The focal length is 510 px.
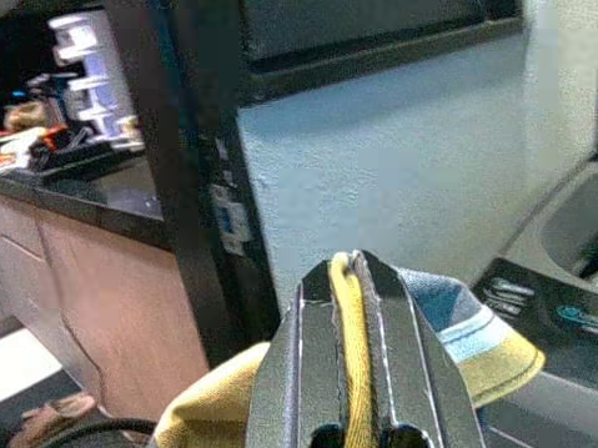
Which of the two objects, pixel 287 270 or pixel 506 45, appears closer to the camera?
pixel 287 270

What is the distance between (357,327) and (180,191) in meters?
0.444

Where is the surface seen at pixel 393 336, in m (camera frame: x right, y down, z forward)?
(0.015, 0.018, 0.081)

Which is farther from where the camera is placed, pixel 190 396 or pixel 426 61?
pixel 426 61

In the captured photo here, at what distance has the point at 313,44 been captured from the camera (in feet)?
1.551

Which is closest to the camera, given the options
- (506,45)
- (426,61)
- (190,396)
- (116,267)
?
(190,396)

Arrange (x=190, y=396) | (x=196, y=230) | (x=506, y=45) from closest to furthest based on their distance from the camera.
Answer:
(x=190, y=396), (x=196, y=230), (x=506, y=45)

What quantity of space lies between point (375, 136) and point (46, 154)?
1.000 metres

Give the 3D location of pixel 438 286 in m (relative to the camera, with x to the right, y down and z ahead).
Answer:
(0.032, 0.014, 0.118)

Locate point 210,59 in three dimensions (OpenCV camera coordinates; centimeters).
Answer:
(-7.3, -13.5, 40.7)

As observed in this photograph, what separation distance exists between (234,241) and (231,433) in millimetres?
385

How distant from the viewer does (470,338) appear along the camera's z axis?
0.115m

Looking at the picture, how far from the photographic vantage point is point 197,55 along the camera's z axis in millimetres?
404

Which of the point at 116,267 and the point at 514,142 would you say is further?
the point at 116,267

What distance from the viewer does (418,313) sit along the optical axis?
3.46 inches

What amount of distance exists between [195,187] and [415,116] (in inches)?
10.68

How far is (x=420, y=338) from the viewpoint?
3.22 inches

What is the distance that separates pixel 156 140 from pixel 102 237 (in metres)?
0.448

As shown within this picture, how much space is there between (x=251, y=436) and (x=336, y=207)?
0.443 m

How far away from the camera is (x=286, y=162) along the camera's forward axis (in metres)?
0.458

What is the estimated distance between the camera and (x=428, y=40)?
22.96 inches

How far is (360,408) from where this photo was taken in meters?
0.073

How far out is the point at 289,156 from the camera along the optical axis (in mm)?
459
